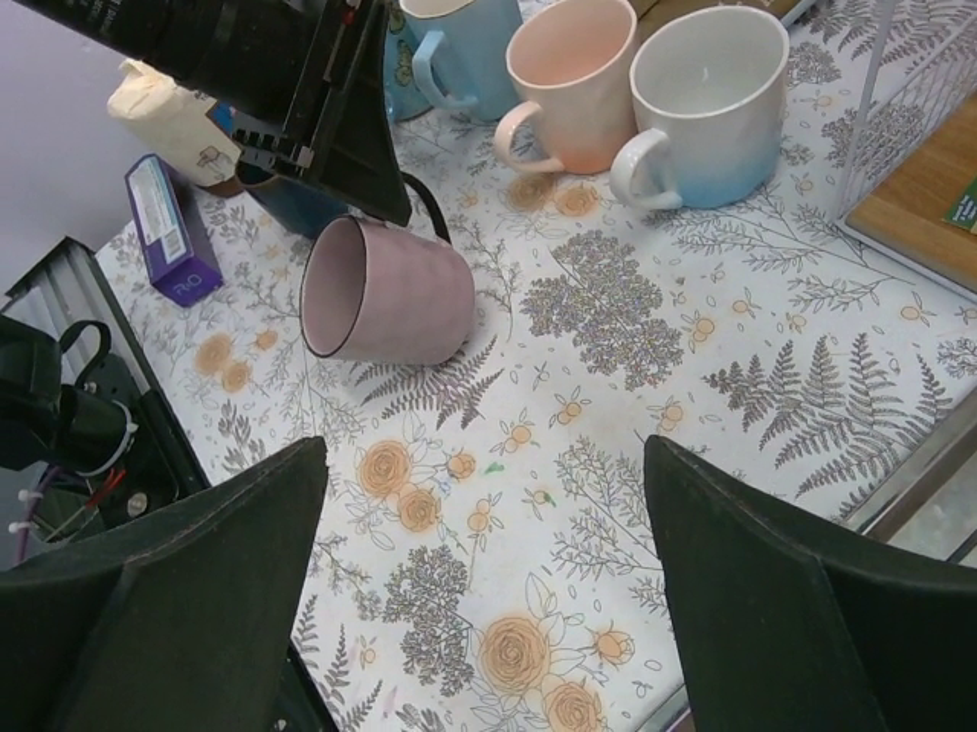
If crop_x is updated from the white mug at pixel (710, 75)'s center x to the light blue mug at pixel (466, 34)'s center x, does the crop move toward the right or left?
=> left
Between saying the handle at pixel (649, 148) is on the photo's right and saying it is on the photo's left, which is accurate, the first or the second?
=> the first
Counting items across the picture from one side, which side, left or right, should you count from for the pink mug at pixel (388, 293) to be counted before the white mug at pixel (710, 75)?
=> left
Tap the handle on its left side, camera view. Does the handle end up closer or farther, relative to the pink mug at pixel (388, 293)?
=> farther
